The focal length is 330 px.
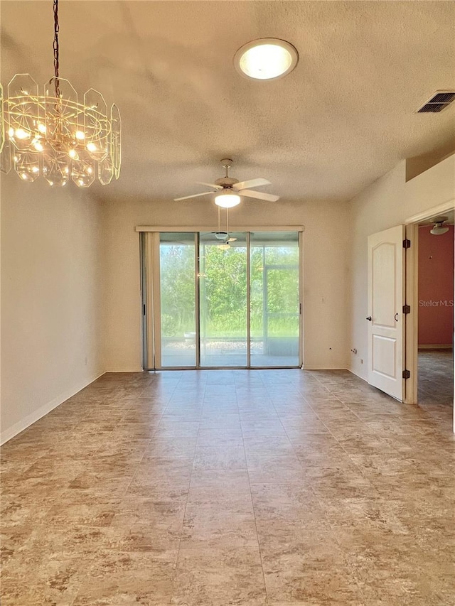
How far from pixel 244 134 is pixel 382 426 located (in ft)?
10.4

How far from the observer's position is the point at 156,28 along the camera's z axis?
6.13 feet

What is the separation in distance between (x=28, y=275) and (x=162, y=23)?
2.59 meters

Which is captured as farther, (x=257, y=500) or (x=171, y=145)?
(x=171, y=145)

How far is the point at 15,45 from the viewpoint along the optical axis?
2.01m

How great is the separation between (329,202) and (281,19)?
4.08 m

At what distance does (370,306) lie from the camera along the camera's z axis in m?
4.57

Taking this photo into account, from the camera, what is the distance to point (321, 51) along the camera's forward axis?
2.08 metres

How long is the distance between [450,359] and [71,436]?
23.1 ft

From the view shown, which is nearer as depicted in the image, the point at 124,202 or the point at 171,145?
the point at 171,145

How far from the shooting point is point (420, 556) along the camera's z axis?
1622 millimetres

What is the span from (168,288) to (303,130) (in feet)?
11.4

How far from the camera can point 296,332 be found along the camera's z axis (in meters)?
5.87

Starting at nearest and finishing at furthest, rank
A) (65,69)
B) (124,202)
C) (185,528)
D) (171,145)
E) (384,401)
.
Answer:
(185,528) → (65,69) → (171,145) → (384,401) → (124,202)

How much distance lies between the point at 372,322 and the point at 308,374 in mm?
1393

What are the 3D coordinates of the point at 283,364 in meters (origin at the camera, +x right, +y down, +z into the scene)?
(0.99, 1.10, 5.84)

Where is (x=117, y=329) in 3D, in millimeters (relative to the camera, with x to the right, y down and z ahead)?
(-1878, 450, 5605)

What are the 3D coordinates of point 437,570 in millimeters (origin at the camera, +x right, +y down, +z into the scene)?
(986, 1258, 1539)

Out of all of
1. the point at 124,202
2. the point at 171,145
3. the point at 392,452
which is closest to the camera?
the point at 392,452

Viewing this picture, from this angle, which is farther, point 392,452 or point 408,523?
point 392,452

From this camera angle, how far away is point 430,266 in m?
8.00

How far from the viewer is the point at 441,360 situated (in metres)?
6.54

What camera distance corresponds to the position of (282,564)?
158cm
